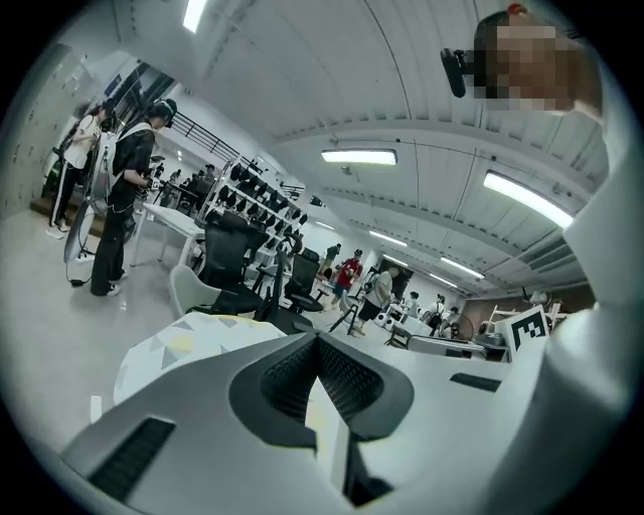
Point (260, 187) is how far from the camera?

Depth: 2.511 m.

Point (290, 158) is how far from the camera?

Depth: 3.277 m.

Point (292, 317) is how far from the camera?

Depth: 1.426 m.

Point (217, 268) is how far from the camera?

Depth: 0.969 m.

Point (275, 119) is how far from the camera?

Depth: 2.108 m.

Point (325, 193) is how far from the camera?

Depth: 4.111 m.

